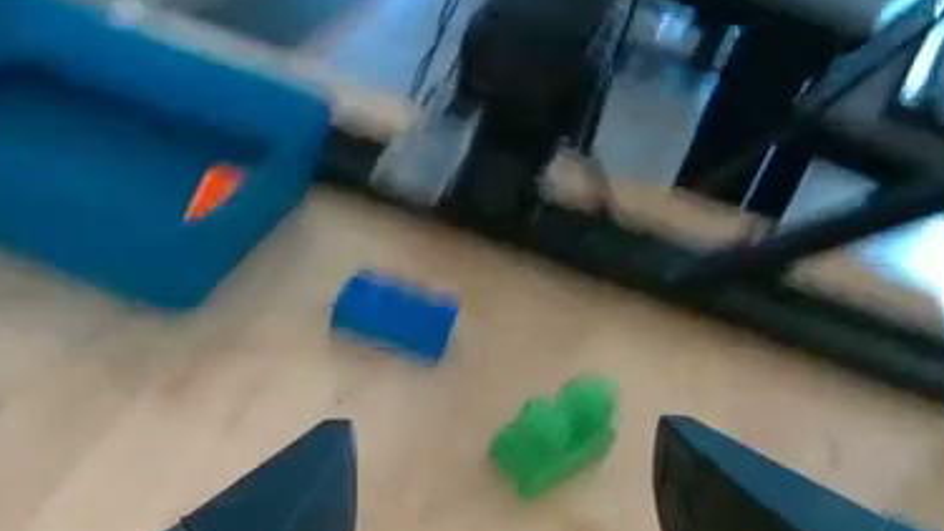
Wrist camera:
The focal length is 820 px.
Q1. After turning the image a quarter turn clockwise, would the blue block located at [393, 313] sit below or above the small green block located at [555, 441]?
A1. above

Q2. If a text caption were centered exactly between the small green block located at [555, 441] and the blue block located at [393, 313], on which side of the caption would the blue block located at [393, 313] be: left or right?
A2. left

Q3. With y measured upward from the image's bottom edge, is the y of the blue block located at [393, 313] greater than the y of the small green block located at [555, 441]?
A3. yes

